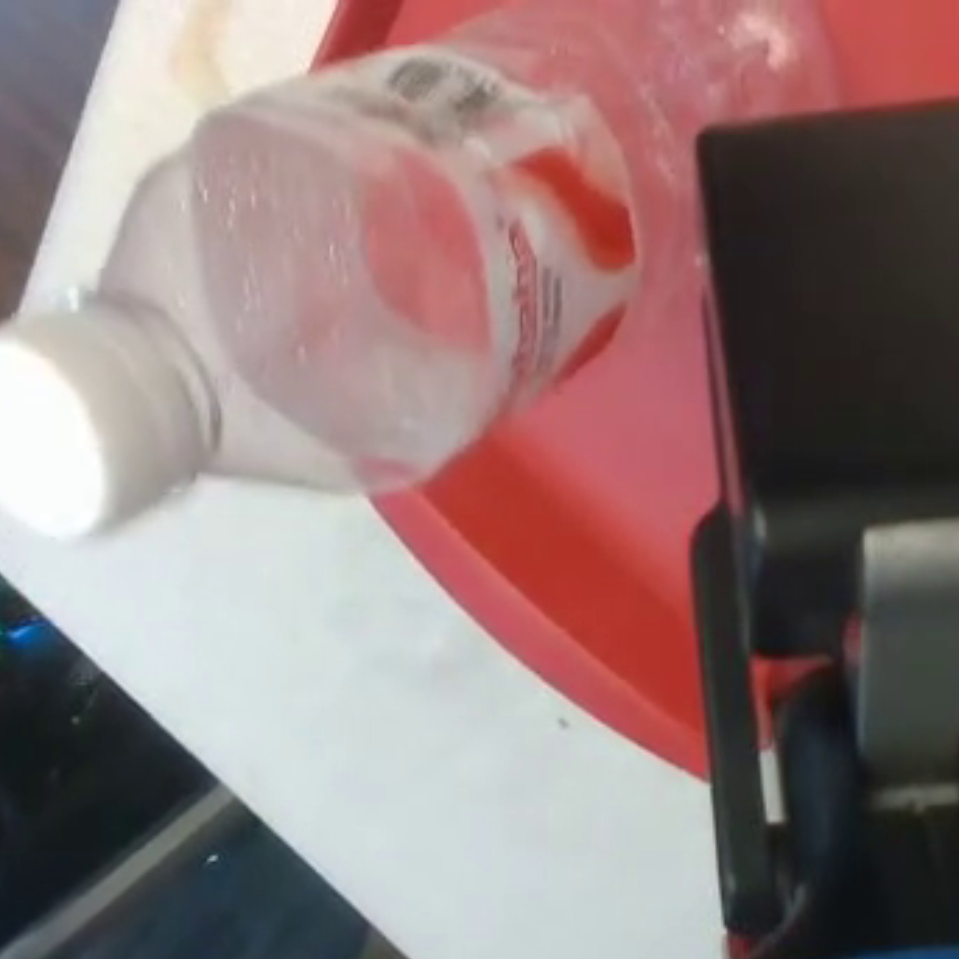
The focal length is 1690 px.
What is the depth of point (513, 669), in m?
0.56
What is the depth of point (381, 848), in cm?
64.6
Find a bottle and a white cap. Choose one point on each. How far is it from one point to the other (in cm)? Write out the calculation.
Bottle: at (390, 244), depth ≈ 25.6 cm
White cap: at (85, 420), depth ≈ 23.6 cm
Gap across the image ≈ 5.0 cm
Depth gap = 25.6 - 23.6 = 2.0 cm
Total distance = √(gap across the image² + depth gap²) = √(5.0² + 2.0²) = 5.4 cm
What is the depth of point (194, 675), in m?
0.65
